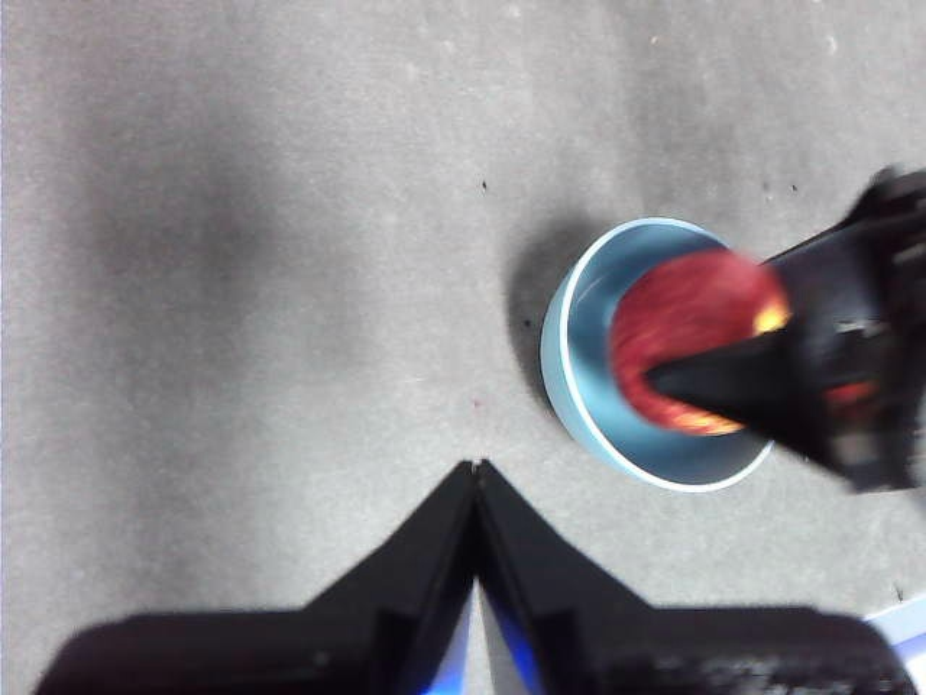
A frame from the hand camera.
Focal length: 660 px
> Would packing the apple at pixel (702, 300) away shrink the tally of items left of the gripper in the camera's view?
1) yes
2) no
2)
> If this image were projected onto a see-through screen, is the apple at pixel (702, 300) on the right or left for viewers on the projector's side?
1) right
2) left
1)
